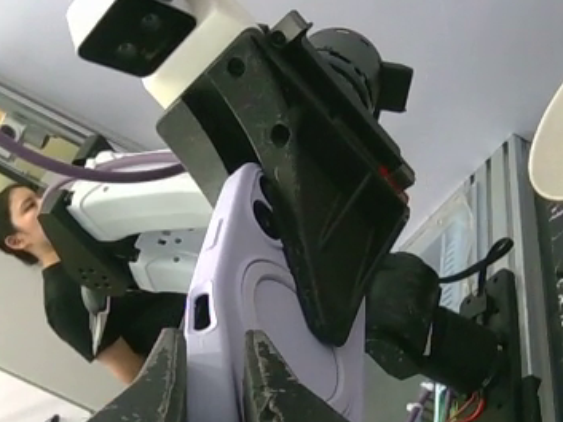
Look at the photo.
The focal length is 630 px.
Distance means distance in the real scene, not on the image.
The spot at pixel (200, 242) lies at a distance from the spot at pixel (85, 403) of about 72.7 in.
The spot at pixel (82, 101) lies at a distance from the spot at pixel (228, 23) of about 25.2 in.
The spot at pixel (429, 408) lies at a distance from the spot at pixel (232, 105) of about 18.3 in.
